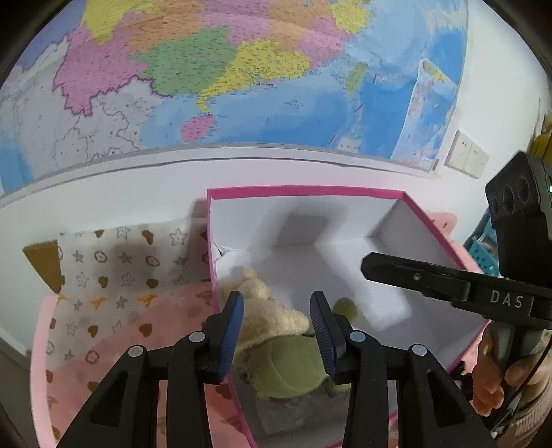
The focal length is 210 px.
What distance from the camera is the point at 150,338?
19.1cm

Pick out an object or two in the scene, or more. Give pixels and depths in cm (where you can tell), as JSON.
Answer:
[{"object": "large map", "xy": [242, 69], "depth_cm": 15.3}, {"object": "pink box", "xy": [304, 191], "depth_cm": 24.5}, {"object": "wall socket", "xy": [466, 159]}, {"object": "pink bedspread", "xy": [114, 348], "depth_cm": 16.7}, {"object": "beige plush rabbit", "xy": [267, 310], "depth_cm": 16.6}, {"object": "green plush toy", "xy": [286, 365], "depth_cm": 13.5}]

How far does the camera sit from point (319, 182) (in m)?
0.282

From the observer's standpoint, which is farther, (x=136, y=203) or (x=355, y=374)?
(x=136, y=203)

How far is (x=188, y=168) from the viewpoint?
214 millimetres

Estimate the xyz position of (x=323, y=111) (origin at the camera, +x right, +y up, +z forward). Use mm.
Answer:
(53, 151, 206)

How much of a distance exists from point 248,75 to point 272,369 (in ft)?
0.843

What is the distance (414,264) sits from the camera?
0.139 m

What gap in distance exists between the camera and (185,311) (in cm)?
22.7

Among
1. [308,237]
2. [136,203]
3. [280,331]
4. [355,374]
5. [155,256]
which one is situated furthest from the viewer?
[308,237]

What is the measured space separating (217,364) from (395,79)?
1.094ft

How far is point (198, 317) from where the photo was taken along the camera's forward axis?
0.225 m

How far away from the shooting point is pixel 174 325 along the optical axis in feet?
0.691

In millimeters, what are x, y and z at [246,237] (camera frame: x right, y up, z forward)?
(-40, 7, 275)

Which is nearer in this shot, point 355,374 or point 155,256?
point 355,374

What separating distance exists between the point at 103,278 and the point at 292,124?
0.320 m

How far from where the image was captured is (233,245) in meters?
0.280

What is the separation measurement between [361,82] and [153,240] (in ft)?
1.050
